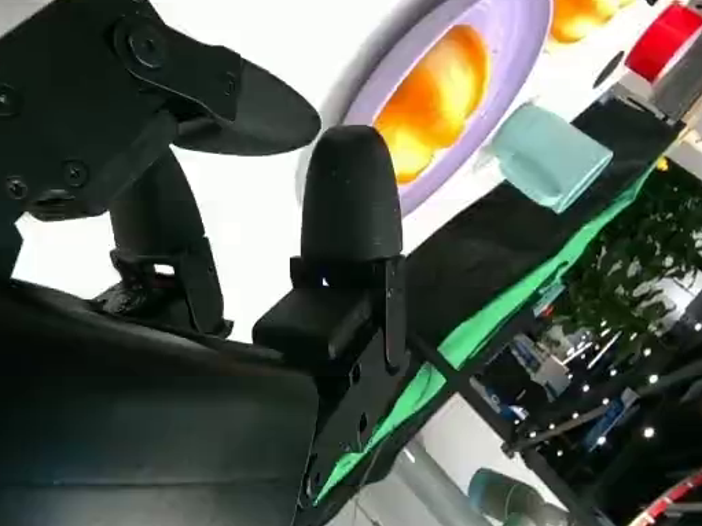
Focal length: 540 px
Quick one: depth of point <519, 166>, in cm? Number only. 53.0
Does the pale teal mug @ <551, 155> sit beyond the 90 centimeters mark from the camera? No
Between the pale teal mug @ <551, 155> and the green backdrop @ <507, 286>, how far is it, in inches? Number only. 19.7
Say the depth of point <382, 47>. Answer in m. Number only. 0.277
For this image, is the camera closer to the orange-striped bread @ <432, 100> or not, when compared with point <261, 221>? Yes
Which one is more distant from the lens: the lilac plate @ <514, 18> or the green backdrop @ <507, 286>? green backdrop
